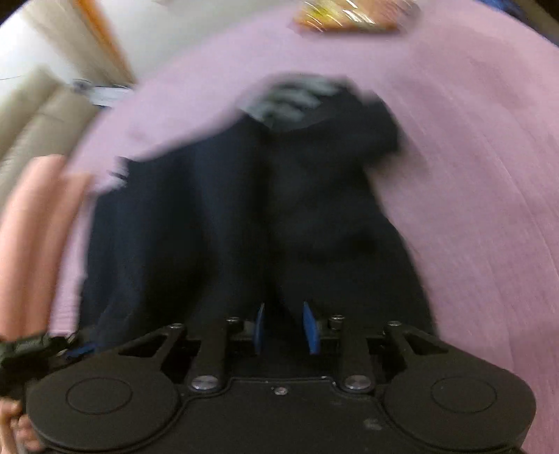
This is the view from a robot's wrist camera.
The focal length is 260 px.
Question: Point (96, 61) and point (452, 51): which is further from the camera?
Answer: point (96, 61)

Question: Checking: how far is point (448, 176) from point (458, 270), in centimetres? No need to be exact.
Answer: 9

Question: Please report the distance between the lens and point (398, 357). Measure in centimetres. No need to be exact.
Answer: 7

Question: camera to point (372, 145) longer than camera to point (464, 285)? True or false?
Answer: true

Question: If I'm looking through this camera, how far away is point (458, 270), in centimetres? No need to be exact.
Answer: 16

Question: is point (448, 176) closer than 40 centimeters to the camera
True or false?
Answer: true

